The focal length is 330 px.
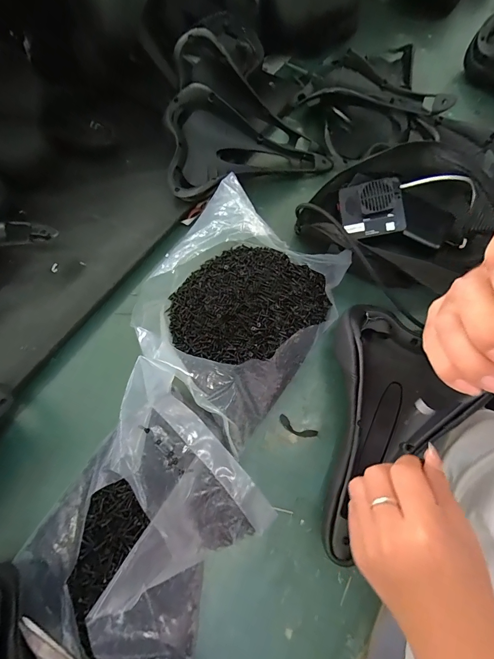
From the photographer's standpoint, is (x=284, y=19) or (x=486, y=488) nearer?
(x=486, y=488)

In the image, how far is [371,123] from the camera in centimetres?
55.6

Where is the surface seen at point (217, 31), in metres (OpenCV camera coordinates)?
(-0.050, -0.504, 0.563)

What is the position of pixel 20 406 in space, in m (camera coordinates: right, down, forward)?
(-0.266, 0.090, 0.390)

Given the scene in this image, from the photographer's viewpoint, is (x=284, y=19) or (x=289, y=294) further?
(x=284, y=19)

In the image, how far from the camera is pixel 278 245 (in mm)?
409

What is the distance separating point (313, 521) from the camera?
342mm

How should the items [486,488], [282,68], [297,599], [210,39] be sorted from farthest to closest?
[282,68]
[210,39]
[486,488]
[297,599]

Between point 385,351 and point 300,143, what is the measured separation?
1.214ft

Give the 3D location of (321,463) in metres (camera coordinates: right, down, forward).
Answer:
(0.083, 0.148, 0.367)

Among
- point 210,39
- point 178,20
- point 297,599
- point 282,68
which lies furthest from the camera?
point 282,68

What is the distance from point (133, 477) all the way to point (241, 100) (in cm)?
51.4

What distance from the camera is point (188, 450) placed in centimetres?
33.9

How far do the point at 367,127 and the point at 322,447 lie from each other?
520 millimetres

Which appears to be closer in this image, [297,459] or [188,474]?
[188,474]

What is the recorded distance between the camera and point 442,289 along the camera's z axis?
1.258ft

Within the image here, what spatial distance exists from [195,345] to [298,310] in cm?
13.5

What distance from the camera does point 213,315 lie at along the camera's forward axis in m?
0.41

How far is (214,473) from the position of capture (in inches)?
13.28

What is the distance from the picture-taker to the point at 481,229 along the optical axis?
1.400 ft

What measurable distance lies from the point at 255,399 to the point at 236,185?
0.884ft

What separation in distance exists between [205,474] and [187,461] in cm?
2.2

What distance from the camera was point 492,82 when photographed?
59.4cm
